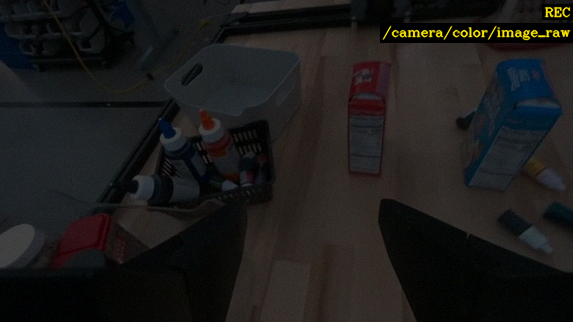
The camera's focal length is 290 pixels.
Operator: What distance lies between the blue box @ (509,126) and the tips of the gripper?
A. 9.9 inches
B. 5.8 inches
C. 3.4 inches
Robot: A
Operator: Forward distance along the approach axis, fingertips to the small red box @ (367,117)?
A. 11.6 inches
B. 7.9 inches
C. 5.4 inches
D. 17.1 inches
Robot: B
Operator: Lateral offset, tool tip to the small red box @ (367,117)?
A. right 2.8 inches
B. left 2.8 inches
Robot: A
